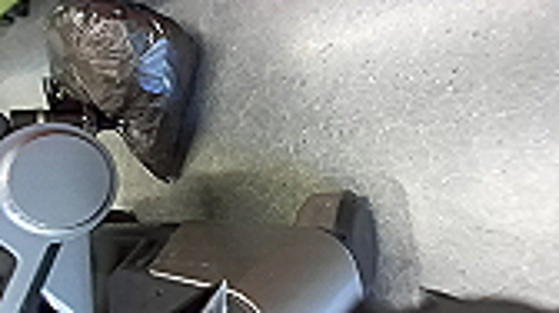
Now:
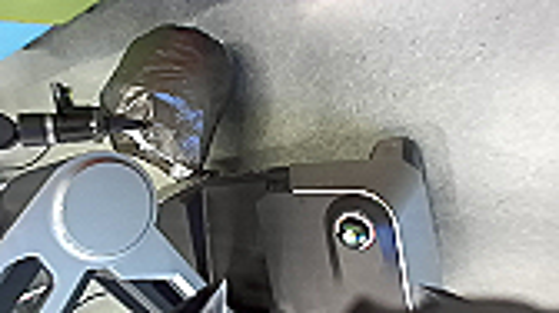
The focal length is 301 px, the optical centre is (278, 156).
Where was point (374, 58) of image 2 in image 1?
[315, 83]
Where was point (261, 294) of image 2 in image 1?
out of view
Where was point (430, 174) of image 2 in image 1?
[384, 247]
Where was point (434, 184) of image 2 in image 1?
[390, 261]
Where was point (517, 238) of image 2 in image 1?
out of view
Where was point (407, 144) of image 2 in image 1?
[348, 205]
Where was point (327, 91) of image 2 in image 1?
[261, 123]
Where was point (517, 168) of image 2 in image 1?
[506, 251]
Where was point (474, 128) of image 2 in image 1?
[444, 187]
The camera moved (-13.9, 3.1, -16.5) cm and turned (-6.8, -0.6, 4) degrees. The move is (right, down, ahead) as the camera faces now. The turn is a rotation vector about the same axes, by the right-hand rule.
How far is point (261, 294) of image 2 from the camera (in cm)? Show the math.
Match in image 1: out of view, so can't triangulate
Depth ≈ 57.1 cm
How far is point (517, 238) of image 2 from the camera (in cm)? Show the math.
Match in image 1: out of view, so can't triangulate
Depth ≈ 54.9 cm
